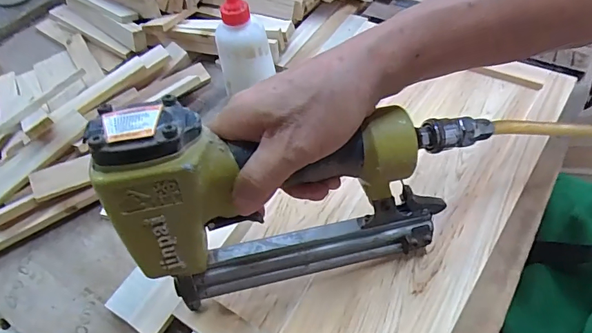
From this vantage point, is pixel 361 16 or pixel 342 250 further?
pixel 361 16

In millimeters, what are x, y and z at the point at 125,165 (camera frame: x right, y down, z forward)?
(-88, -1, 215)

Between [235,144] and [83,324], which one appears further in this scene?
[83,324]

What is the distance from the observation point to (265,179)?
23.4 cm

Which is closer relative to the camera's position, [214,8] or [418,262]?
[418,262]

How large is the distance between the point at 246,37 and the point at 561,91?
1.118 feet

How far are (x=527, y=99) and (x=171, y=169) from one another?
0.401m

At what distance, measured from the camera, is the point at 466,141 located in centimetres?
28.7

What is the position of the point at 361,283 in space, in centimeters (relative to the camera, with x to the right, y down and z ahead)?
(5.4, 9.7, 34.6)

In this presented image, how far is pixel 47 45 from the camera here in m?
0.650

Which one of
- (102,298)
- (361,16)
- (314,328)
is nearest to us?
(314,328)

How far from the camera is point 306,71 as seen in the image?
233 mm

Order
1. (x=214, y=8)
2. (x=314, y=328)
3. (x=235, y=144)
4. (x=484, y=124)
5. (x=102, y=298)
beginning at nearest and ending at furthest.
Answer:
(x=235, y=144)
(x=484, y=124)
(x=314, y=328)
(x=102, y=298)
(x=214, y=8)

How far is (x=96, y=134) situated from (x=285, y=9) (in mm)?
423

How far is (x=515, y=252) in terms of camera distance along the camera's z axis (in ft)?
1.168

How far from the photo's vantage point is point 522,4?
0.795 ft

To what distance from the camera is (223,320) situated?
12.77 inches

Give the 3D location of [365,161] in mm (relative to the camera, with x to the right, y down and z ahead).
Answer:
(43, -3, 260)

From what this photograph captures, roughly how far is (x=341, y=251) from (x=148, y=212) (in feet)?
0.516

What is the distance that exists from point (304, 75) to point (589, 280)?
382 millimetres

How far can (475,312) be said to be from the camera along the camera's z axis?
330mm

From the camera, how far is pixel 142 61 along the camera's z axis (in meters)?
0.503

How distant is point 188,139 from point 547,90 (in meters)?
0.403
